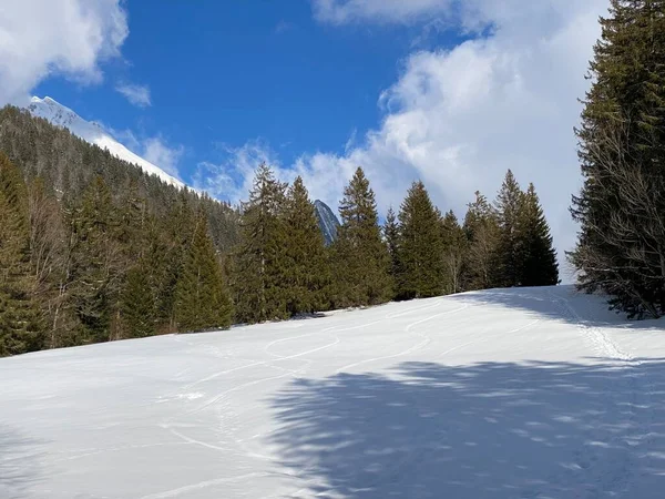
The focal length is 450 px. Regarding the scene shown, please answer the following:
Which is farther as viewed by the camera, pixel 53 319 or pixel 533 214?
pixel 533 214

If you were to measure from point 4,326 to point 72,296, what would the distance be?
38.2 ft

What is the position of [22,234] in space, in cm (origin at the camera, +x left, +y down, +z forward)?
(2148, -104, 3088)

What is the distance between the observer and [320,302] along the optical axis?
37562 millimetres

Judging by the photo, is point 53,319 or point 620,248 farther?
point 53,319

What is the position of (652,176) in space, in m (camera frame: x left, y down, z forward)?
(-13.11, -2.98, 18.27)

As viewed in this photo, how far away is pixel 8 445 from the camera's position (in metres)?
7.79

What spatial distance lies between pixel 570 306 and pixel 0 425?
90.8 feet

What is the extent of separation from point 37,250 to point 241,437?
108 ft

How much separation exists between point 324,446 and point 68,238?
38.0 m

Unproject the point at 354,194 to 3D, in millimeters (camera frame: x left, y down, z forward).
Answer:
(-2161, -5486, 44531)

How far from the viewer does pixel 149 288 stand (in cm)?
4169

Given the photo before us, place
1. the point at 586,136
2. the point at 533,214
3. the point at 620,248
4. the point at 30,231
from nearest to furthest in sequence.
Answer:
the point at 620,248, the point at 586,136, the point at 30,231, the point at 533,214

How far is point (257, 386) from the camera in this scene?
1270cm

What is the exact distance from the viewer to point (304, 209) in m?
39.6

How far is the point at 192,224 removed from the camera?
52562 millimetres

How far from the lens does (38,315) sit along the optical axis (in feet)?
90.3

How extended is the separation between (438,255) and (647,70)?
31.4 m

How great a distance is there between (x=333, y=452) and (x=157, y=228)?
150ft

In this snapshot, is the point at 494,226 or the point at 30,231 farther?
the point at 494,226

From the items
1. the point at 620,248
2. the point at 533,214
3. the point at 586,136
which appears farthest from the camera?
the point at 533,214

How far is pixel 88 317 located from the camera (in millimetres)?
38969

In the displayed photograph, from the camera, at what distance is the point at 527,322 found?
22344 millimetres
